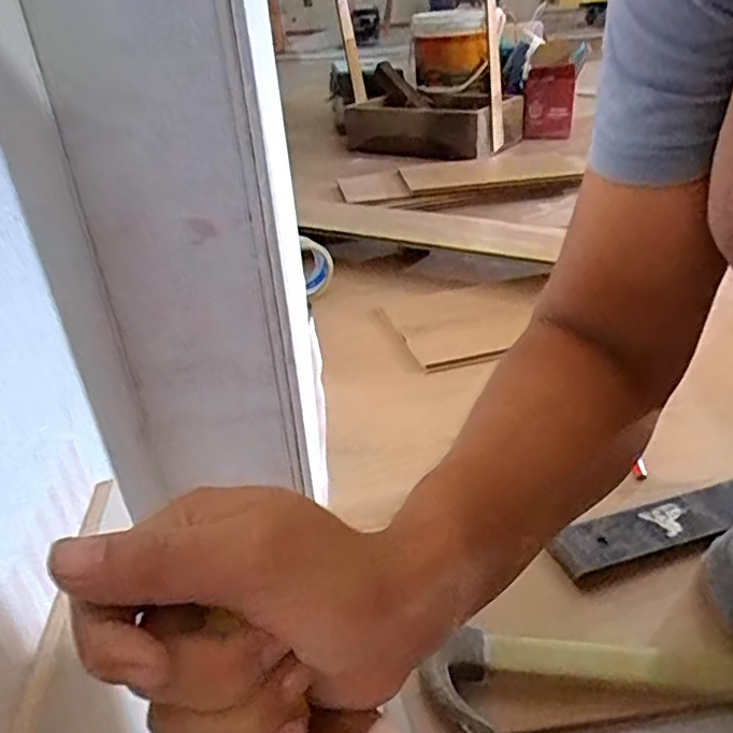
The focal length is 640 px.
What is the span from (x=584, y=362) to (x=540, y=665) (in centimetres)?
22.6

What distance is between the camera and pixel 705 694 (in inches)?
16.64

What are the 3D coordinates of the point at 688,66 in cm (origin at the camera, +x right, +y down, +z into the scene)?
(13.7, -12.8, 27.2)

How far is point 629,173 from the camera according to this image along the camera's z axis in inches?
12.21

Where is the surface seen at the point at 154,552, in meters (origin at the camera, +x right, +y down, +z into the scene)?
(-0.068, 0.059, 0.204)

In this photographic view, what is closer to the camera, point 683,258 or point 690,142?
point 690,142

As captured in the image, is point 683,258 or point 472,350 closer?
point 683,258

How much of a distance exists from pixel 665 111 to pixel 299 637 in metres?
0.266

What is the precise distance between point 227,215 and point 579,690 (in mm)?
385

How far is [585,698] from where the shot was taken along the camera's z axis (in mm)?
433

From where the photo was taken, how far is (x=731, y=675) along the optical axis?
430 millimetres

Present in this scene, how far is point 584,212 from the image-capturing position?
1.204ft

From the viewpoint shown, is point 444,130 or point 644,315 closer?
point 644,315

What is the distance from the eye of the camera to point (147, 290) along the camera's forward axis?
36.3 cm

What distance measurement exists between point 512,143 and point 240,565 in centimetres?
157.7

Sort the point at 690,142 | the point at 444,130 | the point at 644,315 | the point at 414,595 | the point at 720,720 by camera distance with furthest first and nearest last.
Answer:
the point at 444,130
the point at 720,720
the point at 644,315
the point at 690,142
the point at 414,595

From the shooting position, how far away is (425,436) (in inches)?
26.74

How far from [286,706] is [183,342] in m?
0.227

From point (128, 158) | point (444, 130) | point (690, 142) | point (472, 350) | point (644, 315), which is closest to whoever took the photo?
point (690, 142)

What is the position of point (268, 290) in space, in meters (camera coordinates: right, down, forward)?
(-0.058, -0.045, 0.375)

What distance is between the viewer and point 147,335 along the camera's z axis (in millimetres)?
379

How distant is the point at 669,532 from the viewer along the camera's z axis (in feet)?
1.763

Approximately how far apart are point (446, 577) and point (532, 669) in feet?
0.825
